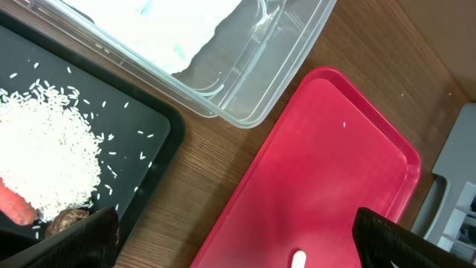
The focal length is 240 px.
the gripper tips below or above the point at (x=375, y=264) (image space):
above
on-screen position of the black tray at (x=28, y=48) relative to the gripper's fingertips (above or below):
above
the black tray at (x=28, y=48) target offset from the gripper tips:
left 7 inches, then up 2 inches, then forward 6 inches
